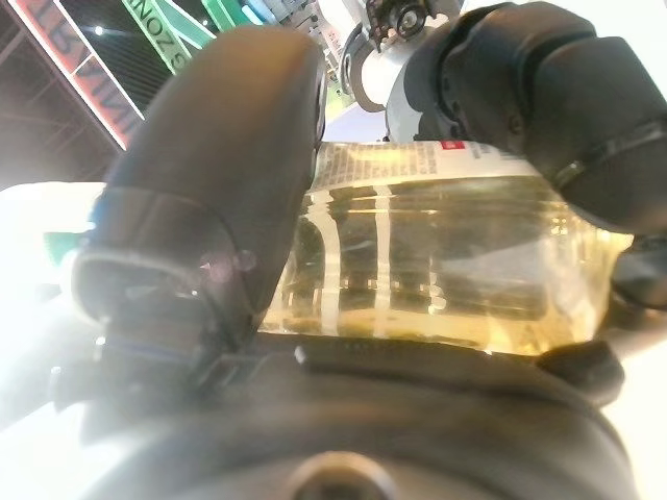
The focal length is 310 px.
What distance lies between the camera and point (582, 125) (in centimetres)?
7.3

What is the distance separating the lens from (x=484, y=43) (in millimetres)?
88

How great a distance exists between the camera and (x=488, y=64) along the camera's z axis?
3.47 inches

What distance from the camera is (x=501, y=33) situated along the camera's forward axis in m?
0.084

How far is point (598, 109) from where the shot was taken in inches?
2.81

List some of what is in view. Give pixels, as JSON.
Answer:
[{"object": "bottle", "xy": [448, 259]}]

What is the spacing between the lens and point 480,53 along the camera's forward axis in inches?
3.50

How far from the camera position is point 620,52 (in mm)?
72

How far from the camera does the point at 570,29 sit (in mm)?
77
